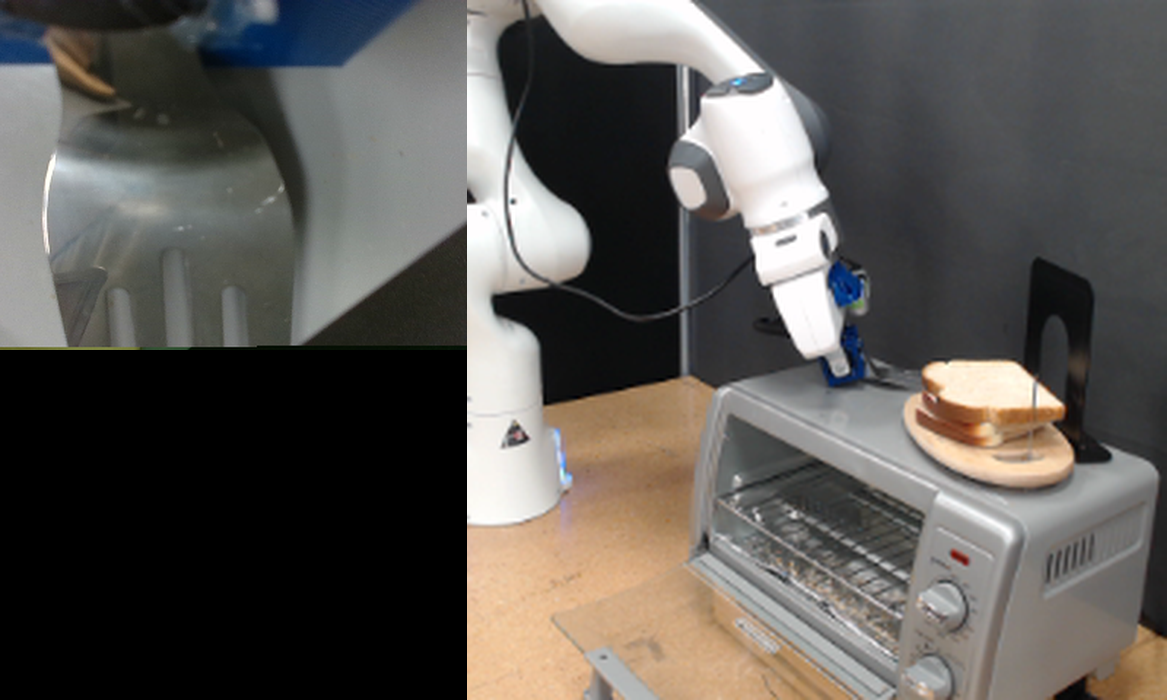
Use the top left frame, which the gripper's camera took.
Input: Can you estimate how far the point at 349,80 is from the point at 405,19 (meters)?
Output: 0.013 m
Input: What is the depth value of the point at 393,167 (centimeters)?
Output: 8.7 cm
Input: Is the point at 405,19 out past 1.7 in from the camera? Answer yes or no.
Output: yes
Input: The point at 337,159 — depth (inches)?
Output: 3.4 in
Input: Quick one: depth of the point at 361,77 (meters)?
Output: 0.079 m
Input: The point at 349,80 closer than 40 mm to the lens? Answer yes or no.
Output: no
